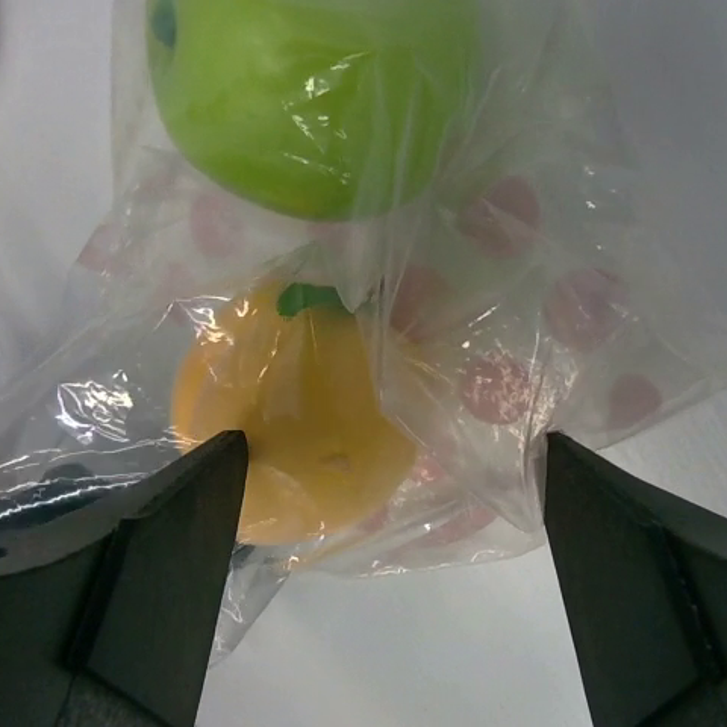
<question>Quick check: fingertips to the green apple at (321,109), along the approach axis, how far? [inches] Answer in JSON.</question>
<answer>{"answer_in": 2.7}</answer>
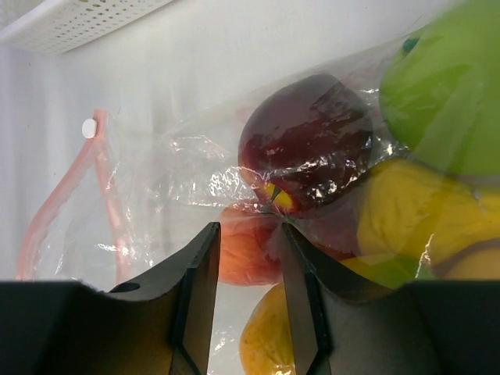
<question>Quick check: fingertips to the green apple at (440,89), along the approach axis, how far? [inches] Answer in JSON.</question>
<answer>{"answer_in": 1.1}</answer>
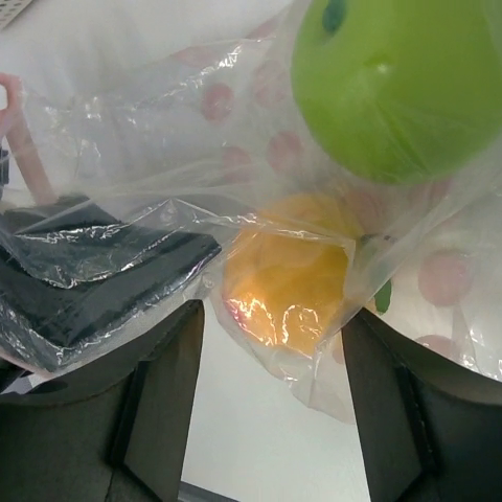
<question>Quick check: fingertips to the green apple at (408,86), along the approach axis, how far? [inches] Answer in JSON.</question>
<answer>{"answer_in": 3.1}</answer>
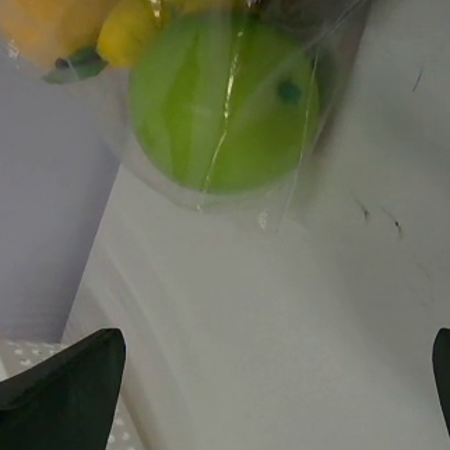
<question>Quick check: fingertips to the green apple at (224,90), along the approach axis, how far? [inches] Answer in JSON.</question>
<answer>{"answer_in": 4.3}</answer>
